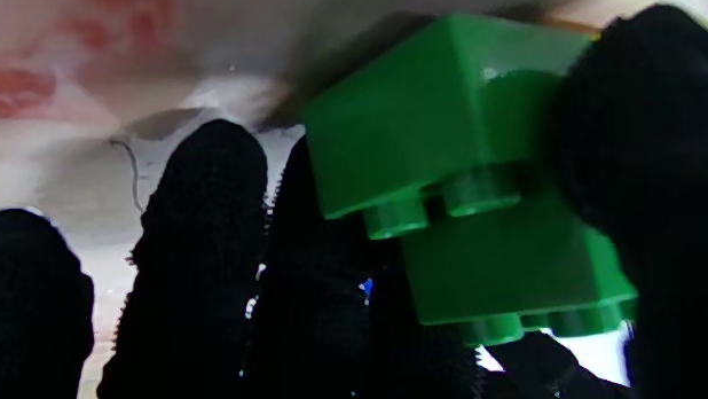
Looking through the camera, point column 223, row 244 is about 9.0 centimeters away.
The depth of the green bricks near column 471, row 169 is 8.4 centimeters.
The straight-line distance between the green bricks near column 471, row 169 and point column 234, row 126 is 3.6 centimeters.
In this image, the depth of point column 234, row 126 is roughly 9.5 centimeters.
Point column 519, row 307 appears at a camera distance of 9.5 centimeters.
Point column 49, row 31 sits 6.5 centimeters from the camera.
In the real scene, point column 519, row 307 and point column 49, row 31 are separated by 7.2 centimeters, point to point.
